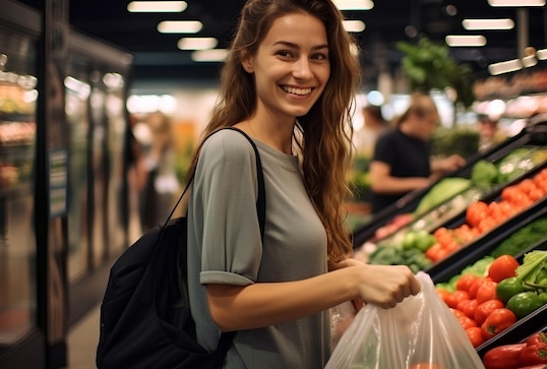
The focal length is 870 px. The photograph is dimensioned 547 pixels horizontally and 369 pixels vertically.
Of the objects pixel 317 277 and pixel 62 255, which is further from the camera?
pixel 62 255

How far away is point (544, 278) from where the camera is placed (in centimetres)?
307

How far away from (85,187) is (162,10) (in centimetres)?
1051

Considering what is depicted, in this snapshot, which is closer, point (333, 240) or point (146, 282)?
point (146, 282)

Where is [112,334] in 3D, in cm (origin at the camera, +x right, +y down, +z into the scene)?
(-35, 33, 192)

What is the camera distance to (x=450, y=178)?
20.3ft

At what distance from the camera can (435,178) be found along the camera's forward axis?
21.0 feet

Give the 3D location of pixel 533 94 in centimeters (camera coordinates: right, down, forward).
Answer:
(259, -90, 867)

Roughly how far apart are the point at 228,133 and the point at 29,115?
439 centimetres

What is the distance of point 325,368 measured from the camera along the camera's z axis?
1993mm

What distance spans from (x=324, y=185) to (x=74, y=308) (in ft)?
19.7

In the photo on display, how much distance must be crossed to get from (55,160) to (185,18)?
1530cm

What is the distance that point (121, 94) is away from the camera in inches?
401

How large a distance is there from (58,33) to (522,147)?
11.0 feet

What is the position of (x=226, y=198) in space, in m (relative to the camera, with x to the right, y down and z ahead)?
(-0.10, 0.03, 1.79)

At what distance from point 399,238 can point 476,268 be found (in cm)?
140

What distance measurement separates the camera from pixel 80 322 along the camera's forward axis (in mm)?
7794

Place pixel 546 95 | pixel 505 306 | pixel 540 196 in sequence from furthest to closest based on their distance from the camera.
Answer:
pixel 546 95, pixel 540 196, pixel 505 306

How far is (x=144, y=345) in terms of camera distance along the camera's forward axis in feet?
6.24

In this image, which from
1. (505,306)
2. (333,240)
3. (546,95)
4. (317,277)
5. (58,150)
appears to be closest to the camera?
(317,277)

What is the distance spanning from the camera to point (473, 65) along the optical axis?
29836mm

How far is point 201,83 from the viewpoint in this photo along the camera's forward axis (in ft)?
106

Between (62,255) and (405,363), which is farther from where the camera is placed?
(62,255)
